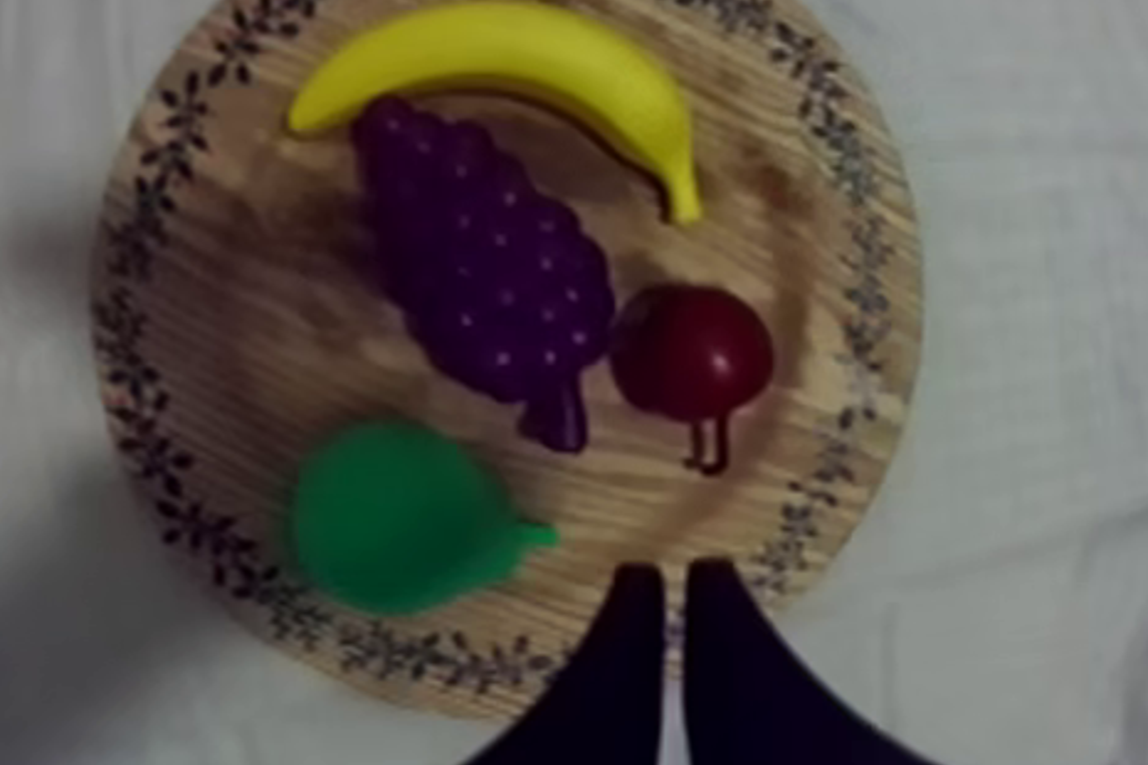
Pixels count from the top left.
Prompt: How wide does the grapes measure?
Response: Approximately 2.6 in.

Prompt: What's the distance from my viewpoint to the grapes?
Response: That's 12.1 in.

